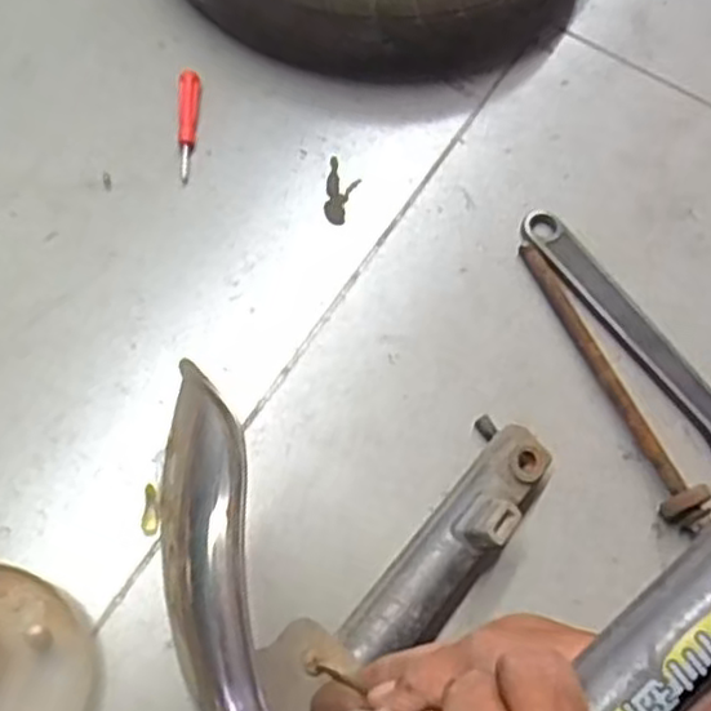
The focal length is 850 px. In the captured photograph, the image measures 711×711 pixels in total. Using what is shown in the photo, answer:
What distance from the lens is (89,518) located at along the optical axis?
54.6 centimetres

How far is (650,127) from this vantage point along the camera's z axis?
2.255 feet

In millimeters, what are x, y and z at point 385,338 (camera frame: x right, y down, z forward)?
(21, -12, 597)

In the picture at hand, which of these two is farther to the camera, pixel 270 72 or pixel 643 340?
pixel 270 72

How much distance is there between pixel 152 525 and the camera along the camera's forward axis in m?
0.35

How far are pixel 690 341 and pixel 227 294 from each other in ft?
1.09

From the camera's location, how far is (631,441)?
582 millimetres

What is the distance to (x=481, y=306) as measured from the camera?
61.5cm

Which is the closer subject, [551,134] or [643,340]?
[643,340]

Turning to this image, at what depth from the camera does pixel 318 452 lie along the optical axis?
0.57m

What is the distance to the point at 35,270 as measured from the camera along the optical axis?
61.1cm

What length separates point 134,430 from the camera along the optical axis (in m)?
0.57

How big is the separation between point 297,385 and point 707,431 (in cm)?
27.9

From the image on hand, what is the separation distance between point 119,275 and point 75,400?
97 mm

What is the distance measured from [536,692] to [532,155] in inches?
18.83

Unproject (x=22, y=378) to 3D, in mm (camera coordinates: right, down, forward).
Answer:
(-227, 16, 579)

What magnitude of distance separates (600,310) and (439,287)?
116 millimetres

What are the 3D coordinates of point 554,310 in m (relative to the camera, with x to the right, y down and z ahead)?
(0.143, -0.033, 0.617)

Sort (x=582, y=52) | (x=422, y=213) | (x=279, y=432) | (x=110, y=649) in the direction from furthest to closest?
(x=582, y=52) → (x=422, y=213) → (x=279, y=432) → (x=110, y=649)

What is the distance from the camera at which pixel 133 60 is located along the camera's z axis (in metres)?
0.69

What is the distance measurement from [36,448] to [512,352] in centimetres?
32.8

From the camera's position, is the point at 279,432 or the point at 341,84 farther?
the point at 341,84

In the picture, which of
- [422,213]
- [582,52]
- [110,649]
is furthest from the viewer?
[582,52]
